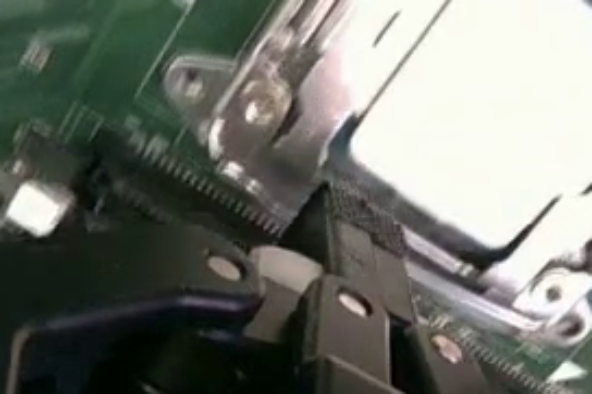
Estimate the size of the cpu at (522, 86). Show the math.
Actual size ≈ 4.6 cm
Opposite edges: (427, 213), (586, 3)
Apparent size = √((586 − 427)² + (213 − 3)²) = 263 px
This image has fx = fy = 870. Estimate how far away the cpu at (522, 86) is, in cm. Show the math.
Depth = focal length × actual size / apparent size = 870 × 4.6 / 263 = 15.2 cm
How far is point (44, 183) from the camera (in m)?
0.151
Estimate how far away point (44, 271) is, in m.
0.096
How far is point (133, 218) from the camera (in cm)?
17.0
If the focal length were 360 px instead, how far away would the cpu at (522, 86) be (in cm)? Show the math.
Depth = focal length × actual size / apparent size = 360 × 4.6 / 263 = 6.3 cm
